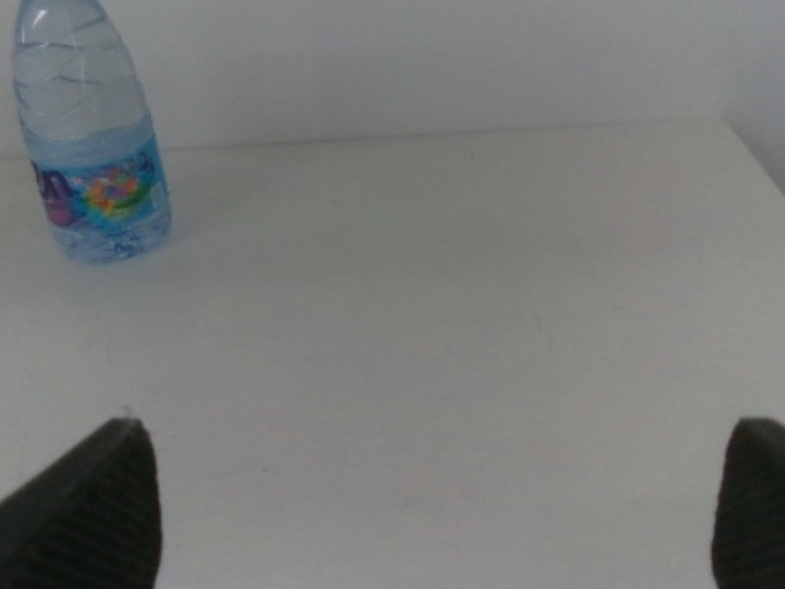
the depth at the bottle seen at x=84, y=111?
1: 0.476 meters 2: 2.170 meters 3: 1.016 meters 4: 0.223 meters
1: 0.476 meters
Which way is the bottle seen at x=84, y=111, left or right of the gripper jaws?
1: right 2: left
2: left
